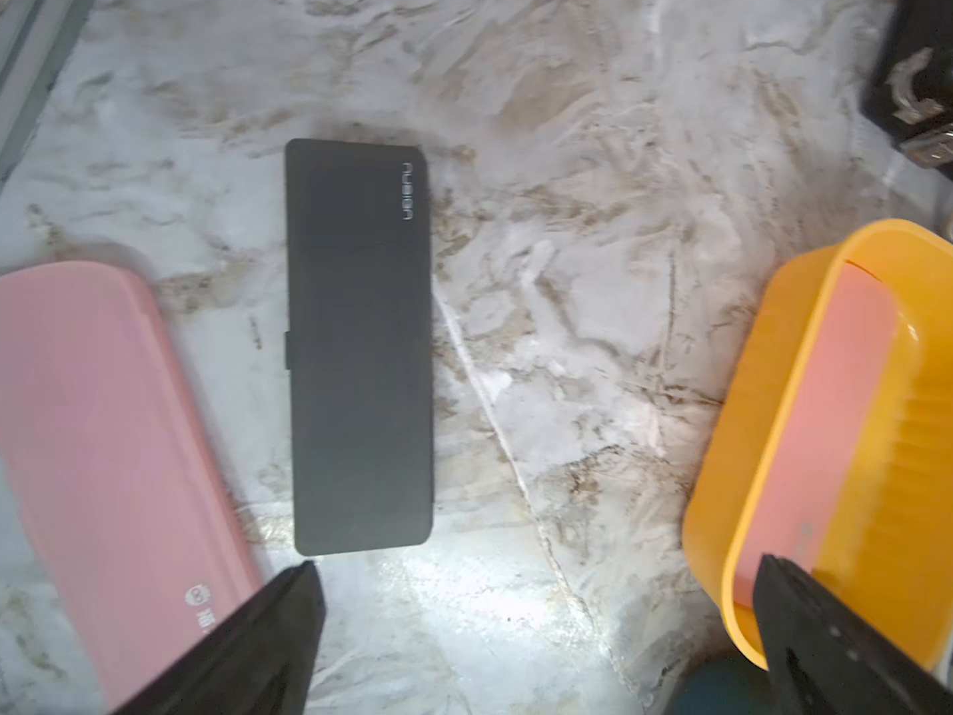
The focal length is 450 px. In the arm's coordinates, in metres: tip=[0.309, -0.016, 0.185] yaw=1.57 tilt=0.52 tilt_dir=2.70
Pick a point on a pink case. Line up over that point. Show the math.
Pink case: at (54, 336)
Going straight down, the gripper lands at: (469, 421)
Offset right in the picture: about -0.192 m
Offset up in the picture: about 0.050 m
Picture right, in the arm's axes = (cos(yaw), sin(yaw)) = (cos(1.57), sin(1.57)) = (0.001, 1.000)
Picture up, in the arm's axes = (-sin(yaw), cos(yaw)) = (-1.000, 0.001)
Move = offset right * picture right + offset up * picture up = -0.192 * (0.001, 1.000) + 0.050 * (-1.000, 0.001) = (-0.050, -0.192) m
Goal = tip + move = (0.309, -0.016) + (-0.050, -0.192) = (0.259, -0.208) m
Length of the move = sqrt((-0.050)^2 + (-0.192)^2) = 0.198 m
Lined up to begin with (within 0.02 m)? 0.198 >= 0.02, so no
